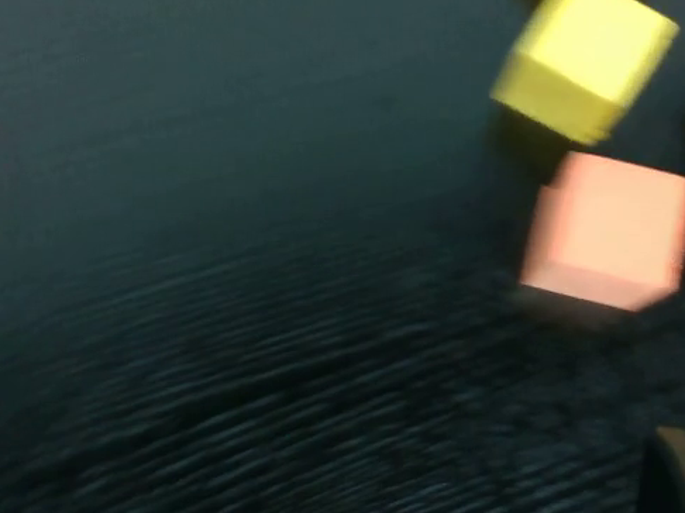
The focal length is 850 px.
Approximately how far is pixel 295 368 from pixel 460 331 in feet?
0.182

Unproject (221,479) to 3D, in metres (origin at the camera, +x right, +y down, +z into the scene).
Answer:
(-0.038, 0.070, 0.269)

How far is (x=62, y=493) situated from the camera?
26.8 cm

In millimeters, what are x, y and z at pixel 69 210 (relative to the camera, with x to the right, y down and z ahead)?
(-91, -15, 291)

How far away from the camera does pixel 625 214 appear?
25.5cm

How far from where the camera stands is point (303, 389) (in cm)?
27.4

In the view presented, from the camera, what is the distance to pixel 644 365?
0.276m

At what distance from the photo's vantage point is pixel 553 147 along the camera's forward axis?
0.964 feet

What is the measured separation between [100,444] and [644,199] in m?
0.185

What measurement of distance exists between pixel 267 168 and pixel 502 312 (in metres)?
0.094

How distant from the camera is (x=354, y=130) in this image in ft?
0.974

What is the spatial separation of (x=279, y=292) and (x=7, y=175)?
3.96 inches

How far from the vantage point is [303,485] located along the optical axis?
0.878 feet

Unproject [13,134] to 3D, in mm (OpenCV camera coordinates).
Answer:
(-112, -41, 298)

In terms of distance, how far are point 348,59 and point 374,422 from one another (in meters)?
0.127

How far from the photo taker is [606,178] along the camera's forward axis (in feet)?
0.847

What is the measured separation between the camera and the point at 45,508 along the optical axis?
0.876 feet

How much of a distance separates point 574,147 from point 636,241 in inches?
2.07
